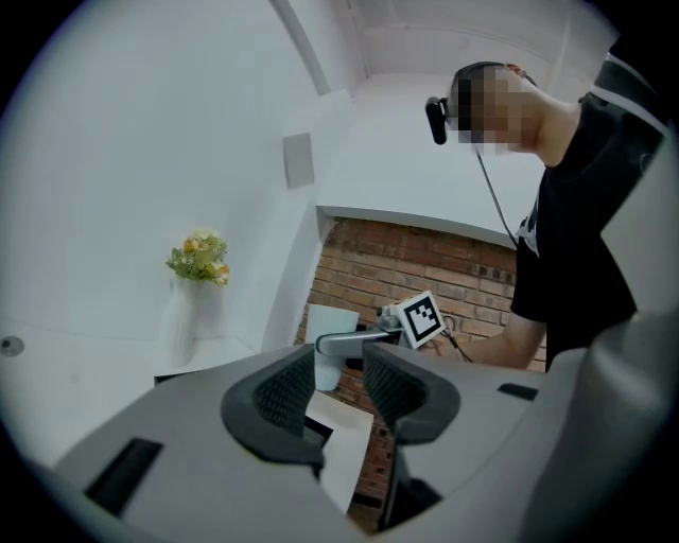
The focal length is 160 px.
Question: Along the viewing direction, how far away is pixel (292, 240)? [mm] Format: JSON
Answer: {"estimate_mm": 578}

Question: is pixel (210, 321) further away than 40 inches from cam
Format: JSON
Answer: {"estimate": false}

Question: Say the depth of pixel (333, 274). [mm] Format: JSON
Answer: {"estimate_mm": 698}

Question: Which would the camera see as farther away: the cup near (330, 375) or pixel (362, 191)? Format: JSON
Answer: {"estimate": "pixel (362, 191)"}

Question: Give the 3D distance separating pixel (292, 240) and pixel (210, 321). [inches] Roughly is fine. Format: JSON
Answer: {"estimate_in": 16}

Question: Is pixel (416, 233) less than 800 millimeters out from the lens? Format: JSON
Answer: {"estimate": true}

